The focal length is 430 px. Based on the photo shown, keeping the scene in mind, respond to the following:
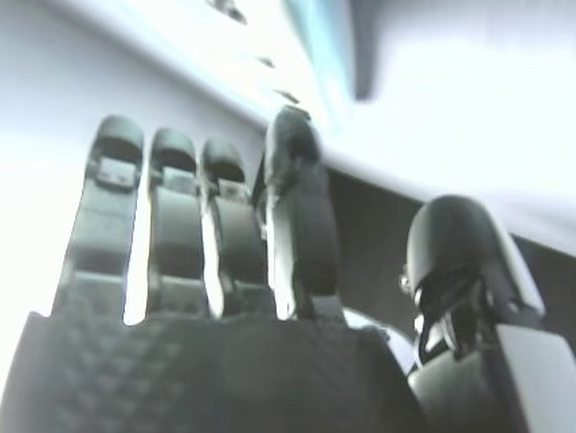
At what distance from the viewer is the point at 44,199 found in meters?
0.41

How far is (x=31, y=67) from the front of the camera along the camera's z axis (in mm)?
376

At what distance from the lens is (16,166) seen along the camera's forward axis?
0.38 meters

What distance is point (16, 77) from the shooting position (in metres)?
0.37

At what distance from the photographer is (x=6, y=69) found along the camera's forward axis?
35.8cm

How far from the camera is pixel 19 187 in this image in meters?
0.39
